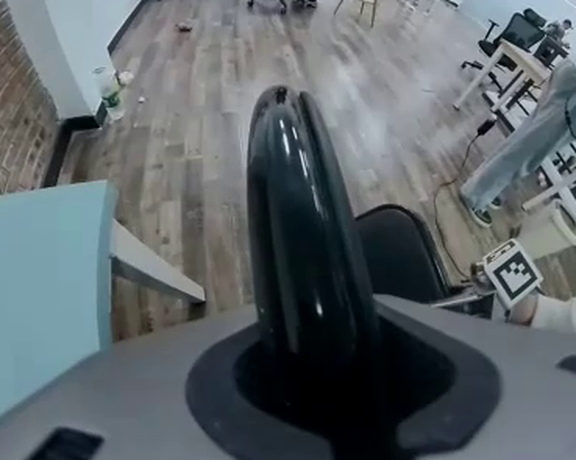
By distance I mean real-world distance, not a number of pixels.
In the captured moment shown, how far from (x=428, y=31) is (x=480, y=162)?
2.842 m

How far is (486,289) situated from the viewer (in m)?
0.276

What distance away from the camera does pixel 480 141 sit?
60.78 inches

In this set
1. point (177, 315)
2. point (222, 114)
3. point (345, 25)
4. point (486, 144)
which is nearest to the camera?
point (177, 315)

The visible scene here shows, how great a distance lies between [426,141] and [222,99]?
144.5 centimetres

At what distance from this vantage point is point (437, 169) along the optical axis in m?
1.339

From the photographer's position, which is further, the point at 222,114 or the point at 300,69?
the point at 300,69

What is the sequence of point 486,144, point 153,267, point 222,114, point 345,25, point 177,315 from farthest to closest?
1. point 345,25
2. point 486,144
3. point 222,114
4. point 177,315
5. point 153,267

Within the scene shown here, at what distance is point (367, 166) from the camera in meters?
1.270

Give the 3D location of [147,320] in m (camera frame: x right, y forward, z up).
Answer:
(-0.541, 0.877, -0.359)

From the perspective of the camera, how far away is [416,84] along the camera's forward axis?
1.705 m

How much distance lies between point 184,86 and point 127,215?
90.8cm

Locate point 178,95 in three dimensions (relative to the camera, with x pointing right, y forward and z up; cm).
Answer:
(-71.2, 128.8, 79.3)

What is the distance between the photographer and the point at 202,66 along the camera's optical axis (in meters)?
1.417

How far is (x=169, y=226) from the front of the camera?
1.008 metres

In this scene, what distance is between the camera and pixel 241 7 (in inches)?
74.25

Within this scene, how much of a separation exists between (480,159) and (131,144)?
2.404m

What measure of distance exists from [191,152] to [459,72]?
314.7cm

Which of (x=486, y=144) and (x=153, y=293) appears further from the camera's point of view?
(x=486, y=144)

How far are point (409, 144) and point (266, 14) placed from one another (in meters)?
2.067

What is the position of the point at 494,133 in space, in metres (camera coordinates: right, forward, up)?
(1.994, 1.624, 0.874)

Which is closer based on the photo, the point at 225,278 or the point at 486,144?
the point at 225,278

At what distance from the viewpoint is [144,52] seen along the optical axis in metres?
1.428
